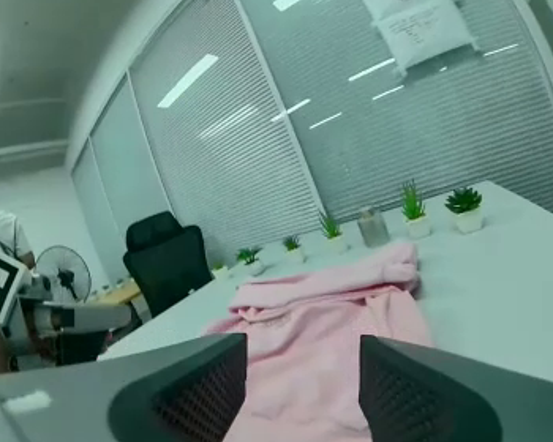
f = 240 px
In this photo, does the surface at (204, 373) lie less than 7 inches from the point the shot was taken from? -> Yes.
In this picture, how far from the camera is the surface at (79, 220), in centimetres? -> 291.1
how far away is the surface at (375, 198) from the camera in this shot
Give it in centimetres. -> 96.5
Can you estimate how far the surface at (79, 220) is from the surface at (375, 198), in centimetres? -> 374.8
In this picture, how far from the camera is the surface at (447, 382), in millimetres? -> 48
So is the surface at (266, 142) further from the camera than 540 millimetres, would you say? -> Yes.
